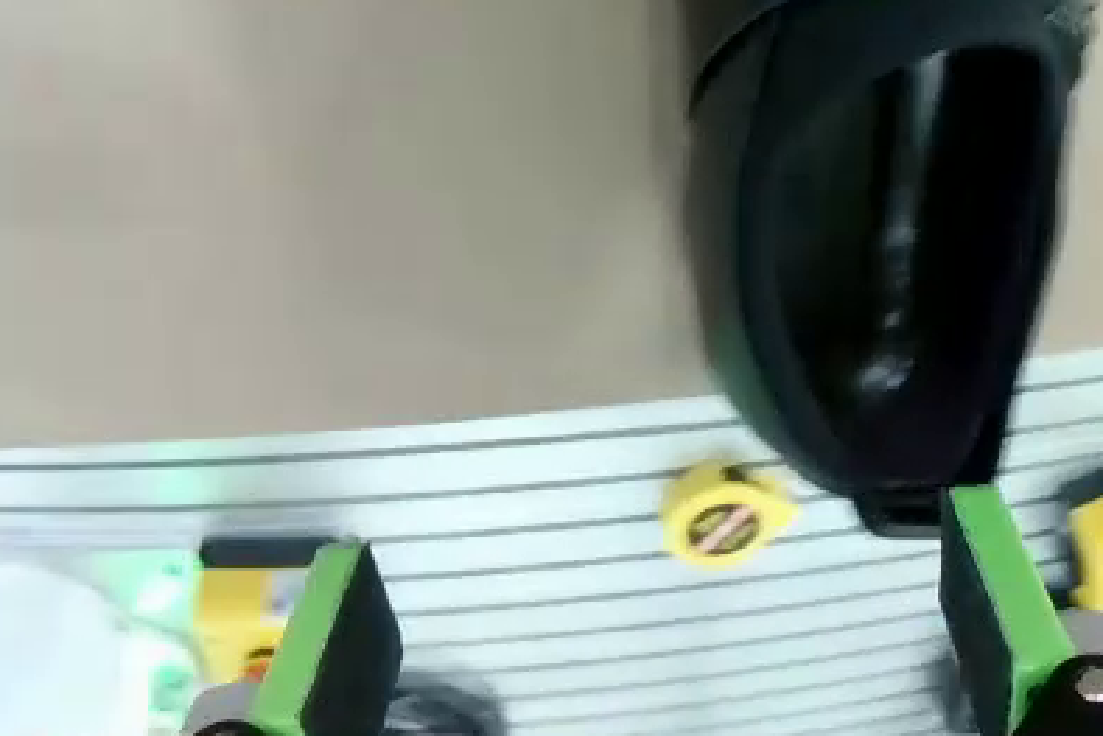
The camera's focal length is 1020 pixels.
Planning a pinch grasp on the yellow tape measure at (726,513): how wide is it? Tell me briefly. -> About 0.061 m, judging by the image.
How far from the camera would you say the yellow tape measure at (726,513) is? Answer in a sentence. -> The camera is 0.498 m from the yellow tape measure at (726,513).
